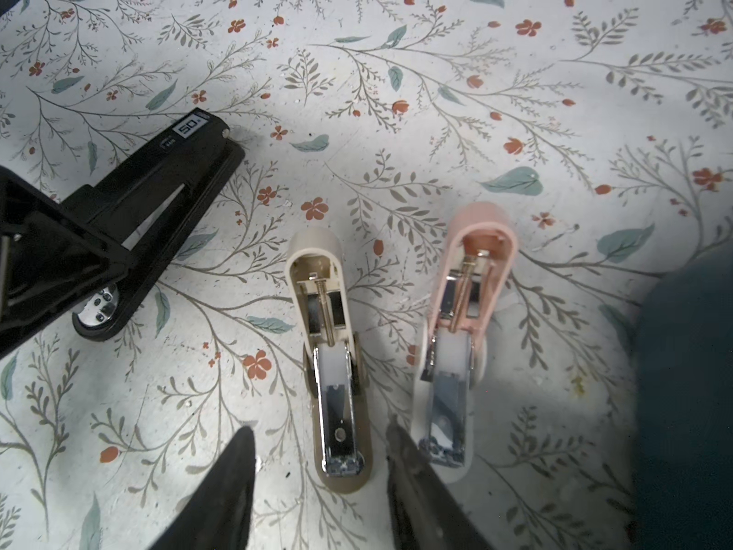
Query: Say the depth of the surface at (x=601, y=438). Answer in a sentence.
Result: The distance from the camera to the surface at (x=601, y=438) is 16 cm.
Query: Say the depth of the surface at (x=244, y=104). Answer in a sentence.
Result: The distance from the camera to the surface at (x=244, y=104) is 23 cm.
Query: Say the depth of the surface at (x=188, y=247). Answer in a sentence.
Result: The distance from the camera to the surface at (x=188, y=247) is 19 cm.
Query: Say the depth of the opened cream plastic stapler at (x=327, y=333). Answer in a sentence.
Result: The distance from the camera to the opened cream plastic stapler at (x=327, y=333) is 14 cm.
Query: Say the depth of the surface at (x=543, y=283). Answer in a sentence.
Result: The distance from the camera to the surface at (x=543, y=283) is 18 cm.
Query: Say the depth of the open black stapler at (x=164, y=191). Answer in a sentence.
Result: The distance from the camera to the open black stapler at (x=164, y=191) is 16 cm.
